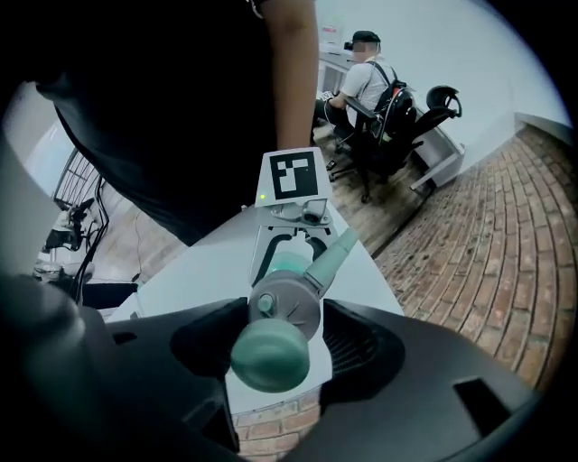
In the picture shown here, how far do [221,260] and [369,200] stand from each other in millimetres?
1365

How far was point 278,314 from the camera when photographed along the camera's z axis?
0.09m

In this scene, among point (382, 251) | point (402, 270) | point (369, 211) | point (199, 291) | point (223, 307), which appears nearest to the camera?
point (223, 307)

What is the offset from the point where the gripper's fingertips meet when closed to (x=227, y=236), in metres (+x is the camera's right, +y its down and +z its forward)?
(-0.162, -0.045, 0.276)

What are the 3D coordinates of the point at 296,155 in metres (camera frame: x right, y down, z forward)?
(0.013, -0.085, 0.135)

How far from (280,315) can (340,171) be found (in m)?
1.41

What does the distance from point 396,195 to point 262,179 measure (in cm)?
166.5

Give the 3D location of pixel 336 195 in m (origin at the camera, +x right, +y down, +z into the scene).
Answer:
(0.487, -0.367, 1.209)

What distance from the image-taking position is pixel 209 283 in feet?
1.16

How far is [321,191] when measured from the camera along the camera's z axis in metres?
0.14

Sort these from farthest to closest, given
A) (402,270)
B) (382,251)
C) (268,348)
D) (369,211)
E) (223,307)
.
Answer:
1. (369,211)
2. (382,251)
3. (402,270)
4. (223,307)
5. (268,348)

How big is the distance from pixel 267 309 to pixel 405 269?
0.81 m

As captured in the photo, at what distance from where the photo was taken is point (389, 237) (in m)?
1.10

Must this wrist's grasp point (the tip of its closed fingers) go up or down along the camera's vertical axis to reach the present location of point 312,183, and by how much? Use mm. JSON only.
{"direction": "up", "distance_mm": 109}

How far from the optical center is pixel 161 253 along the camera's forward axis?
1.08 meters

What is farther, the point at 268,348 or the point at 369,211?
the point at 369,211

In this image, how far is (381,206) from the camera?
1173 mm

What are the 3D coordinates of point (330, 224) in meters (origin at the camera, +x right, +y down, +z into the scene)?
(0.062, -0.013, 0.176)

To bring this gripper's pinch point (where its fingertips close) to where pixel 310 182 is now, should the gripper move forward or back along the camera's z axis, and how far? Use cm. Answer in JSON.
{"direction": "forward", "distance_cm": 3.6}

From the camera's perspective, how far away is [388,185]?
4.027ft

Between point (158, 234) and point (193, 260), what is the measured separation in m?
1.28

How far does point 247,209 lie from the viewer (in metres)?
0.40

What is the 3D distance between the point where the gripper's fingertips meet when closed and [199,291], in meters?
0.37

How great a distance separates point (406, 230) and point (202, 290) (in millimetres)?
1463

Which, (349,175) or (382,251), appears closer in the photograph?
(382,251)

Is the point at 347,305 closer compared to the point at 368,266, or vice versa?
the point at 347,305

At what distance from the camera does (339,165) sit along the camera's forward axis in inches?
50.48
